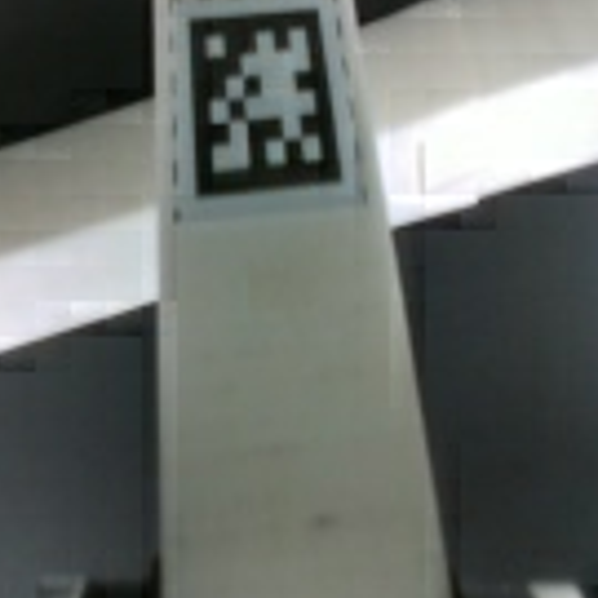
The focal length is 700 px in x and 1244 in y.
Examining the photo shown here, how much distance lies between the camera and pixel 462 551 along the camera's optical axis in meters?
0.33

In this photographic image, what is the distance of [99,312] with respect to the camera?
0.670 ft

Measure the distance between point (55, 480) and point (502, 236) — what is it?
182 millimetres

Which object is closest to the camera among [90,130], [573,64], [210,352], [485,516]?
[210,352]

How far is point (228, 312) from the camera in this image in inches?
3.35

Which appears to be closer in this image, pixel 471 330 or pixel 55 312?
pixel 55 312

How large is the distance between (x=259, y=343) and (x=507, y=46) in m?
0.14

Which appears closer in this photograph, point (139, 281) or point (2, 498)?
point (139, 281)

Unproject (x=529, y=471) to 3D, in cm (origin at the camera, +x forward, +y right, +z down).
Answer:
(31.2, 9.9, 4.2)

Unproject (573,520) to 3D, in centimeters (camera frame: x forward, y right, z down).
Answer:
(33.0, 12.4, 5.6)

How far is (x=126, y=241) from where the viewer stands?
7.69 inches

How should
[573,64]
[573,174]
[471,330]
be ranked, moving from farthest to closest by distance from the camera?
[471,330]
[573,174]
[573,64]

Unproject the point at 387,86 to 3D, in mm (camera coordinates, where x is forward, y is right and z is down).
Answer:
(197, 25, -34)

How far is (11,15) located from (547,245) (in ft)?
0.61

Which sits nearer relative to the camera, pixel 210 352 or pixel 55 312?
pixel 210 352

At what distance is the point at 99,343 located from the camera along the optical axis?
253mm

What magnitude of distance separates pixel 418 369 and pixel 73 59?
0.15 m

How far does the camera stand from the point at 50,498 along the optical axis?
0.936 ft

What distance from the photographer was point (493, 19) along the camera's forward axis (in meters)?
0.20

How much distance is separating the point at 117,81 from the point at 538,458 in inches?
7.89

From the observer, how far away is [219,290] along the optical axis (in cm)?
8.6

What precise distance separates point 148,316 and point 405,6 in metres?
0.11

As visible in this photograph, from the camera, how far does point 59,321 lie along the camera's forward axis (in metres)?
0.20
